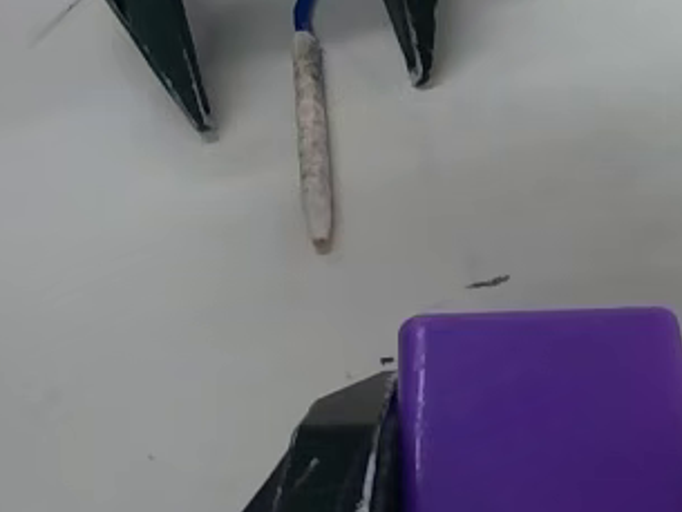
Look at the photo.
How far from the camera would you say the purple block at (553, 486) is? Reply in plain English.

The purple block at (553, 486) sits about 7.3 centimeters away.

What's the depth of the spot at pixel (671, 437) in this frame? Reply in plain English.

About 7.5 centimeters.

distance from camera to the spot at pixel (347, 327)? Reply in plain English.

12.2 centimeters from the camera.

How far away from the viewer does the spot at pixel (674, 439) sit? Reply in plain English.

It's about 7.5 centimeters away.

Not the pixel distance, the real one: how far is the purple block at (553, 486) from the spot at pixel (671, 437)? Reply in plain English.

Around 1.2 centimeters.

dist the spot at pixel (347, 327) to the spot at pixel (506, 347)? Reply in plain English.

About 4.1 centimeters apart.

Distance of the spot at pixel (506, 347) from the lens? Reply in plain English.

It's about 8.4 centimeters away.

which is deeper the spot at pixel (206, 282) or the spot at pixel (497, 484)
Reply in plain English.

The spot at pixel (206, 282), I'd say.

